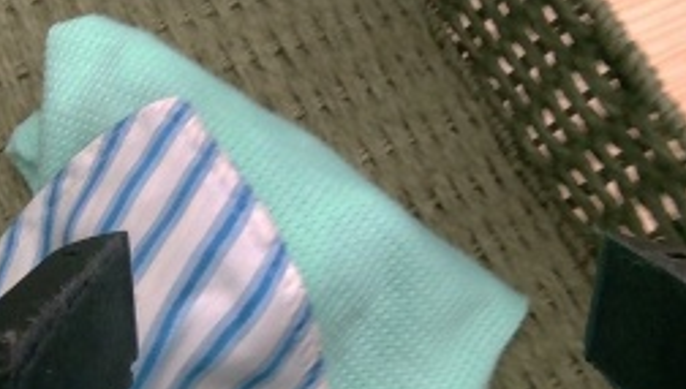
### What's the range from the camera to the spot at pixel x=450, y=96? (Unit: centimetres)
About 22.5 cm from the camera.

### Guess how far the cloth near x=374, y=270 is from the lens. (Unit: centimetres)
15.3 cm, roughly.

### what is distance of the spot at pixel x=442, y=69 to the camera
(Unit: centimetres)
It's about 22.9 cm away.

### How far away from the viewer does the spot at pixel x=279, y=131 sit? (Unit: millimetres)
Roughly 161 mm.

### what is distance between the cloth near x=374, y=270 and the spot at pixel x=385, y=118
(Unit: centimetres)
About 8.0 cm, straight-line.

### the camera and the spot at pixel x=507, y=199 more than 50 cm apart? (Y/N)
N

